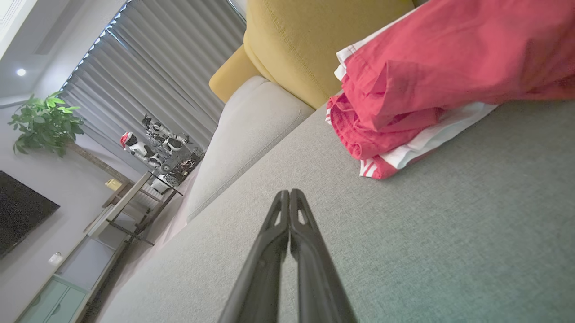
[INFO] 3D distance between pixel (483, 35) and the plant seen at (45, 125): 12.8 feet
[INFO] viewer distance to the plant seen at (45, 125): 8.3 feet
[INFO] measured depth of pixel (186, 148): 10.9 feet
